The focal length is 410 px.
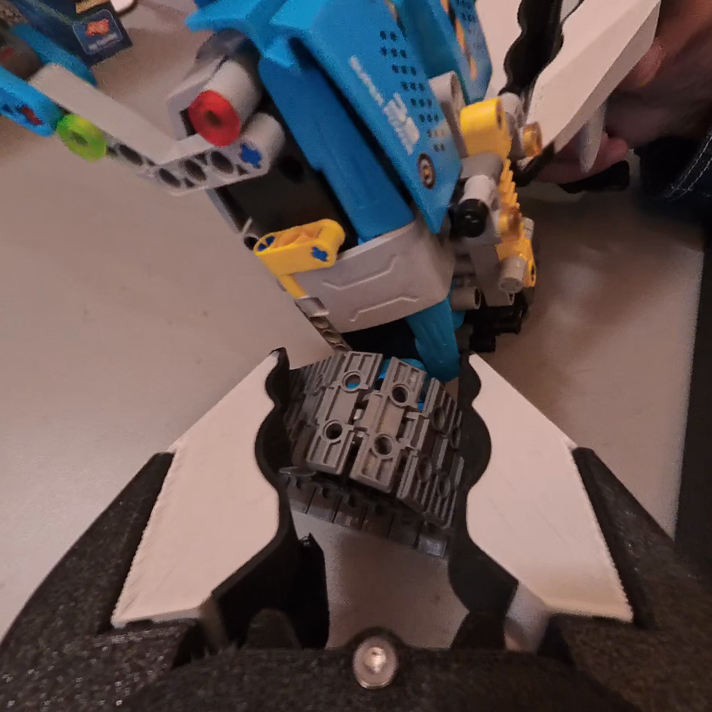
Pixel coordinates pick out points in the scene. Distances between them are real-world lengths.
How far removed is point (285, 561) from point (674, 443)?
21.7cm

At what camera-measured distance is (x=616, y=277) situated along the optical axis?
25.2 cm

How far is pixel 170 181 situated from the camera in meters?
0.098

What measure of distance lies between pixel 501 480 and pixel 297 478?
0.074m

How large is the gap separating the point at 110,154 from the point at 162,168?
1.3cm

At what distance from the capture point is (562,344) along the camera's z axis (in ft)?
0.739

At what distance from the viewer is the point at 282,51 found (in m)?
0.072

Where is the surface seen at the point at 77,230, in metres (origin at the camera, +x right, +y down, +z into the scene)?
(-0.154, -0.068, 0.250)

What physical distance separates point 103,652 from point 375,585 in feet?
0.418

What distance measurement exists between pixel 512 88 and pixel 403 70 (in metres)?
0.070

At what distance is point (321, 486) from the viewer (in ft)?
0.456

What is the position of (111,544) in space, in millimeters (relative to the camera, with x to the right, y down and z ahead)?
(-41, 32, 70)

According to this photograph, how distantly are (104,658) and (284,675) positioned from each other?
0.084 ft

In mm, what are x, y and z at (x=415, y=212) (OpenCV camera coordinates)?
(14, -32, 96)

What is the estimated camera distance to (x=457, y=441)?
127mm

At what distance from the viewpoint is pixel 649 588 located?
58 millimetres

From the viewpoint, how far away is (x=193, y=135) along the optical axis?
8.8cm

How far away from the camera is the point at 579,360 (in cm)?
22.0
